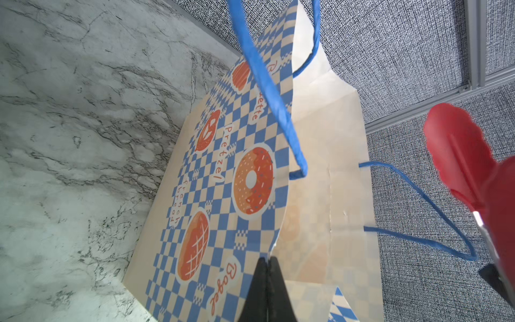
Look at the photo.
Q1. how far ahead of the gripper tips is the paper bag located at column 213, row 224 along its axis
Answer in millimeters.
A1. Roughly 38 mm.

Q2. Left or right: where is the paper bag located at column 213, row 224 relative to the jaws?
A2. Left.

